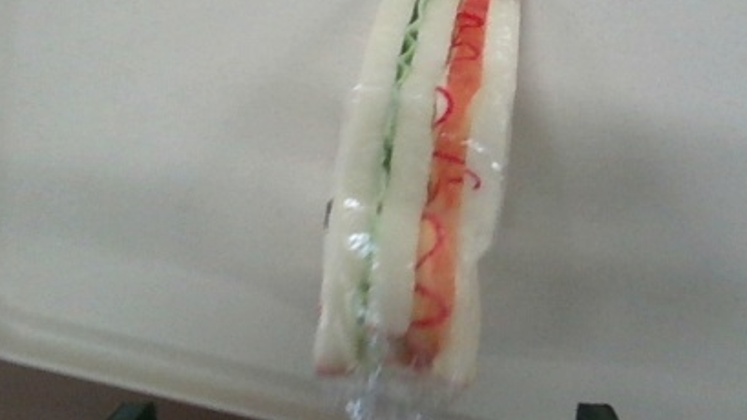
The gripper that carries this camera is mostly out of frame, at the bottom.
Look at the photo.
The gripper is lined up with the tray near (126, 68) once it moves 10 centimeters to the left and 8 centimeters up.
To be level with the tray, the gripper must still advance 12 centimeters.
